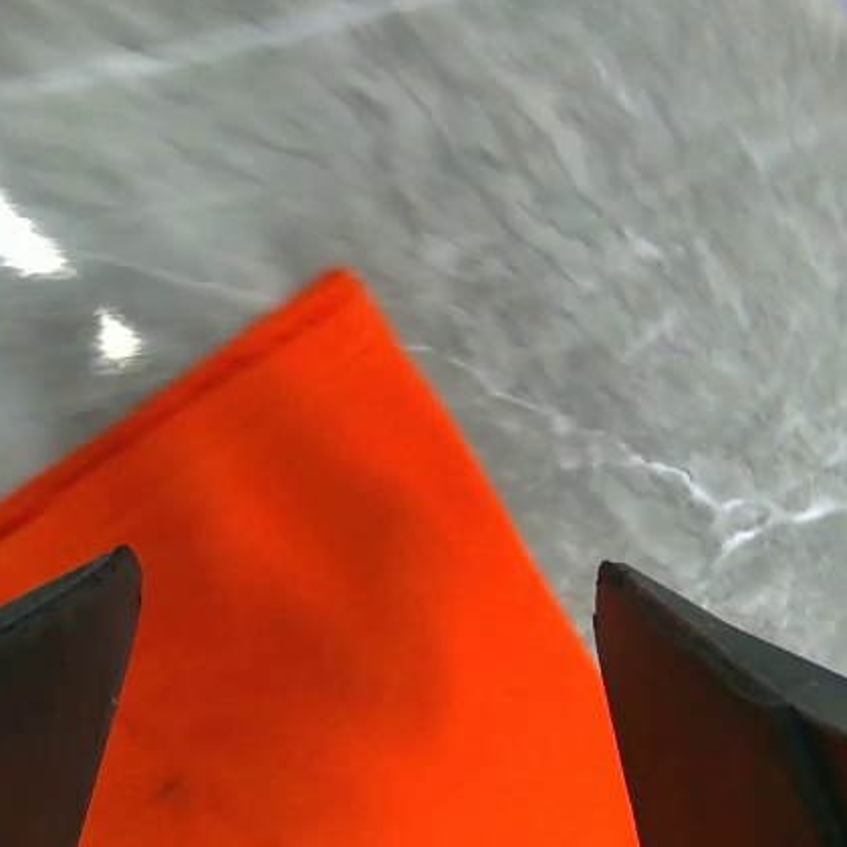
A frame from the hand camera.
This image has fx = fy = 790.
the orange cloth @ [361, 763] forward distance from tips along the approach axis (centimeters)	1.1
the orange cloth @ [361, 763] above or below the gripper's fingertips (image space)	below
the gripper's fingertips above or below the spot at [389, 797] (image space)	above
